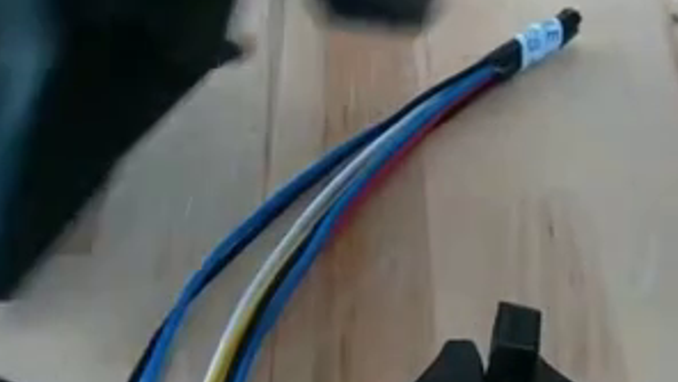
1. Which has the lower depth value, pixel <19, 243> or pixel <287, 124>?
(1) pixel <19, 243>
(2) pixel <287, 124>
1
2. checking depth order, pixel <475, 188> or pixel <214, 353> nearer the camera?
(1) pixel <475, 188>
(2) pixel <214, 353>
2
3. Pixel <372, 300> is how far from the camera?
(1) 8.9 centimetres
(2) 18.2 centimetres
2
